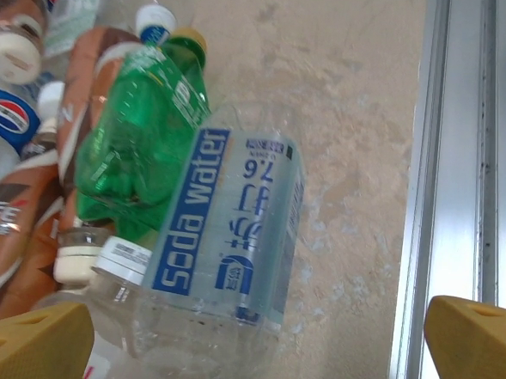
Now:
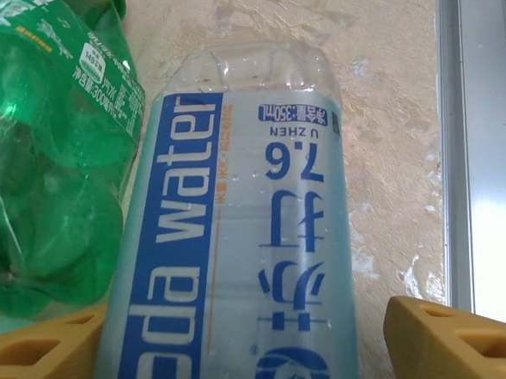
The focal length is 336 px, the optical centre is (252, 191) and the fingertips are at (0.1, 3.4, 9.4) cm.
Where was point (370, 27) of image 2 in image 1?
[372, 71]
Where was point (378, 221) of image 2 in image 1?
[363, 202]
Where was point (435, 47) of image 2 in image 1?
[417, 85]
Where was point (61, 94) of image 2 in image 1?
[165, 109]
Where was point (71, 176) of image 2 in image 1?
[167, 155]
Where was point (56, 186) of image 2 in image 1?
[159, 158]
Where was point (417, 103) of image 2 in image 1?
[399, 125]
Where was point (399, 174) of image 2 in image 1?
[381, 172]
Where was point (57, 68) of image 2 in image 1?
[164, 94]
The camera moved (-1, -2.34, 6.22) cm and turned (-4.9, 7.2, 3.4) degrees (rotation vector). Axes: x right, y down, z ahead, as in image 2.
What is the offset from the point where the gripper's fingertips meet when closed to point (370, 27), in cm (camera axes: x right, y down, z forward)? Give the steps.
Same point in image 1: (372, 71)
Lens distortion: small
Without the rotation = (372, 71) rotated by (4.9, -7.2, -3.4) degrees = (321, 37)
Parallax in x = 321 − 370 = -49 px
Pixels from centre = 321 − 252 = 69 px
Depth = (focal length × move right − pixels from centre × move ahead) ÷ parallax = (336 × (-1) − 69 × 6.22) ÷ (-49) = (-336 − 429.18) ÷ (-49) = -765.18 ÷ (-49) = 15.6 cm
Right of the camera = (x − centre x) × depth ÷ focal length = (370 − 252) × 15.6 ÷ 336 = 5.5 cm
Down from the camera = (y − centre y) × depth ÷ focal length = (27 − 191) × 15.6 ÷ 336 = -7.6 cm
Offset = (right, down, depth) − fingertips = (5.5, -7.6, 15.6) − (0.1, 3.4, 9.4) = (5.4, -11.0, 6.2) cm
If I closed now, would that point be between the fingertips? no
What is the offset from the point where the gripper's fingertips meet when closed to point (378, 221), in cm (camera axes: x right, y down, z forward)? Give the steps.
Same point in image 1: (363, 202)
Lens distortion: small
Without the rotation = (363, 202) rotated by (4.9, -7.2, -3.4) degrees = (318, 168)
Parallax in x = 318 − 378 = -60 px
Pixels from centre = 318 − 252 = 66 px
Depth = (focal length × move right − pixels from centre × move ahead) ÷ parallax = (336 × (-1) − 66 × 6.22) ÷ (-60) = (-336 − 410.52) ÷ (-60) = -746.52 ÷ (-60) = 12.4 cm
Right of the camera = (x − centre x) × depth ÷ focal length = (378 − 252) × 12.4 ÷ 336 = 4.7 cm
Down from the camera = (y − centre y) × depth ÷ focal length = (221 − 191) × 12.4 ÷ 336 = 1.1 cm
Offset = (right, down, depth) − fingertips = (4.7, 1.1, 12.4) − (0.1, 3.4, 9.4) = (4.6, -2.3, 3.0) cm
If I closed now, would that point be between the fingertips? no
